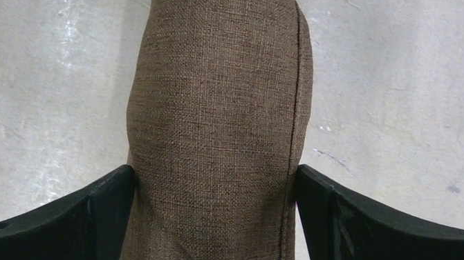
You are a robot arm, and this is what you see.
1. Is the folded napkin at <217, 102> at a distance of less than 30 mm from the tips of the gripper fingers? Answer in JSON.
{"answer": false}
